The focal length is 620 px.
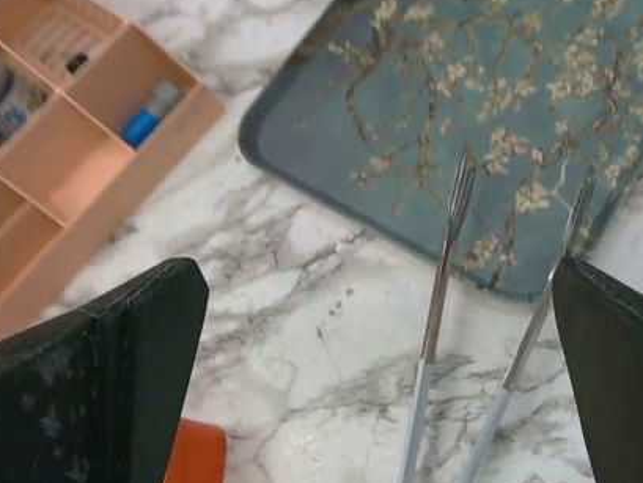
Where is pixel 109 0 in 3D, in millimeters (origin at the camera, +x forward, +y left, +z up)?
(708, 239, 273)

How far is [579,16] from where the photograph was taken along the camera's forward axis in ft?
1.501

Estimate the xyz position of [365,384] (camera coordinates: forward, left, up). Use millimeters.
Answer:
(419, -30, -95)

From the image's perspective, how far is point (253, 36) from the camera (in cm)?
59.3

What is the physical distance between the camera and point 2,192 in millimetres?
527

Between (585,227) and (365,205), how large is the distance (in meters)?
0.161

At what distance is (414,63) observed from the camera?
50.0 cm

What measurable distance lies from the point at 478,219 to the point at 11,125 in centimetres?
46.7

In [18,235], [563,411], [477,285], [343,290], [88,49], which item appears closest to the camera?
[563,411]

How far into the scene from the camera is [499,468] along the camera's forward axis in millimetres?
367

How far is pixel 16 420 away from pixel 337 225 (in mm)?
394

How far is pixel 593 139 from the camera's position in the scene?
415 millimetres

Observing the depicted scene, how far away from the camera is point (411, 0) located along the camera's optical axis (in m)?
0.530

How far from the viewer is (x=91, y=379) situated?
104 millimetres

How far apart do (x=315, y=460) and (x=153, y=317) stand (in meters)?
0.314

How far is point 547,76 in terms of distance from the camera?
0.447 metres

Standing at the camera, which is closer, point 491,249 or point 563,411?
point 563,411

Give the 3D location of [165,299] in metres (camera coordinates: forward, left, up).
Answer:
(0.133, 0.032, -0.012)

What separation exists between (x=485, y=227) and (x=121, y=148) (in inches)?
12.88

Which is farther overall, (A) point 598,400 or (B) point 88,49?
(B) point 88,49

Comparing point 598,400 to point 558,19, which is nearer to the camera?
point 598,400

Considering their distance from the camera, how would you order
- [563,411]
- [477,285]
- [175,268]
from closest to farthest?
1. [175,268]
2. [563,411]
3. [477,285]

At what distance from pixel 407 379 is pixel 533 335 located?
0.094 meters
